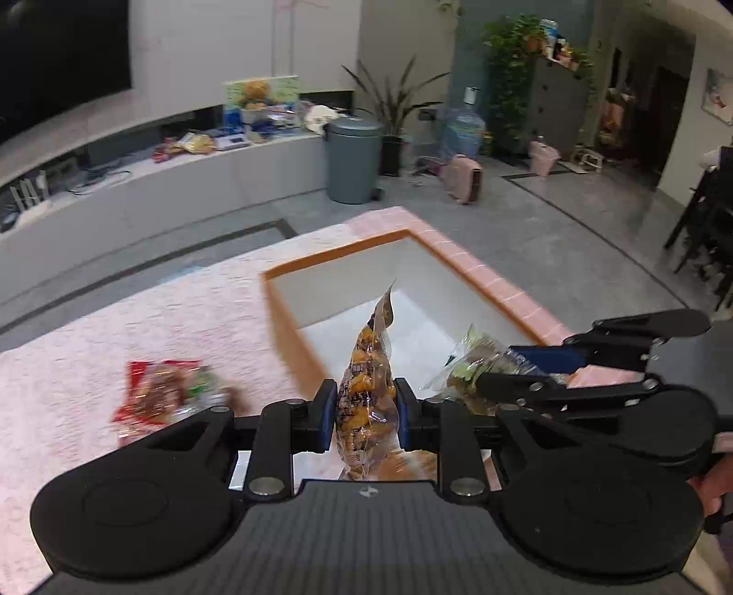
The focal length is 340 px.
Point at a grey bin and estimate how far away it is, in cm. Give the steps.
Pixel: (353, 160)
Opposite edges: (325, 160), (380, 160)
Size in the image = 380 - 325 = 55 px
Real size ≈ 25.8 cm
Depth = focal length * real size / size in the image = 340 * 25.8 / 55 = 159.5 cm
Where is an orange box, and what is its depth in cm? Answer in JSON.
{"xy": [287, 316], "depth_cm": 32.4}
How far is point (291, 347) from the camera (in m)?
0.35
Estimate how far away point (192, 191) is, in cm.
132.3
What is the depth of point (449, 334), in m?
0.46
